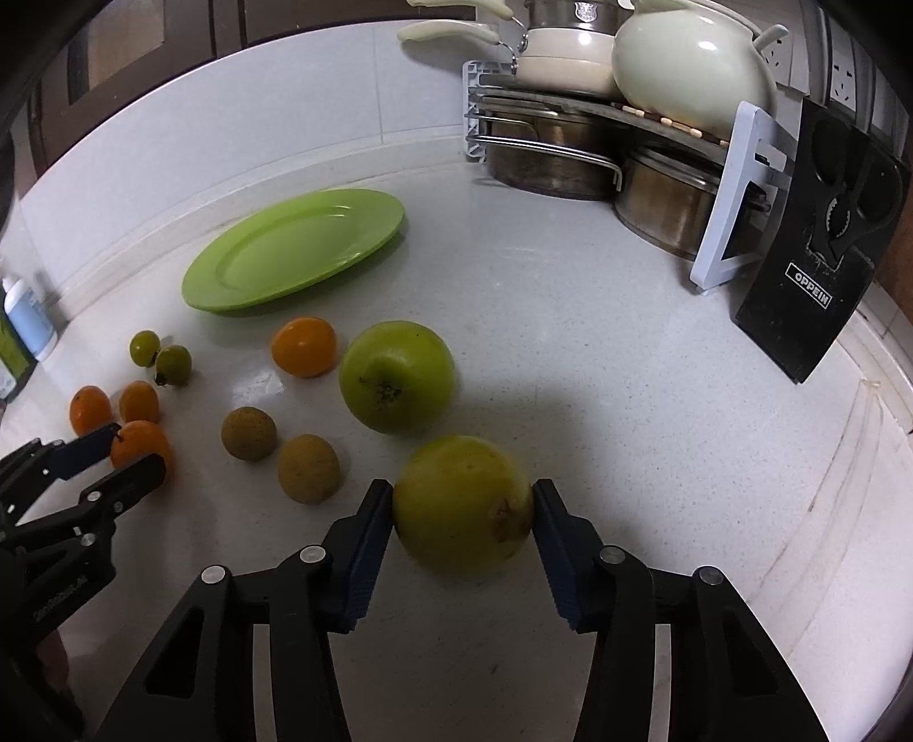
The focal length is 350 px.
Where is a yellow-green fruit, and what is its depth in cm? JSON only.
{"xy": [463, 505], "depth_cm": 9.6}
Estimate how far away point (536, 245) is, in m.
0.278
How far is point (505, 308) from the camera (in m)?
0.220
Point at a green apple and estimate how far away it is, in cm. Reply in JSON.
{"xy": [397, 377], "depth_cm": 13.3}
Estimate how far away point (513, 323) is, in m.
0.211
